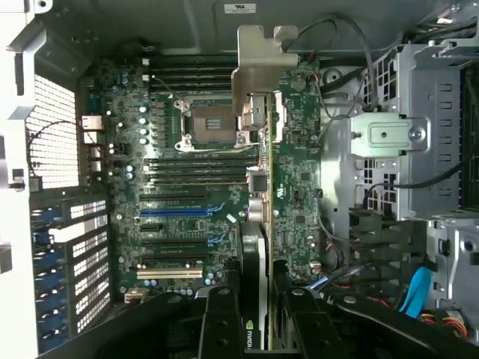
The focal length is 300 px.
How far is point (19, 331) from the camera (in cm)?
24.7
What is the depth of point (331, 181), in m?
0.41
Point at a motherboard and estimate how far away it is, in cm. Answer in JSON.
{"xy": [187, 176], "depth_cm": 39.2}
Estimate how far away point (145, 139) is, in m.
0.38
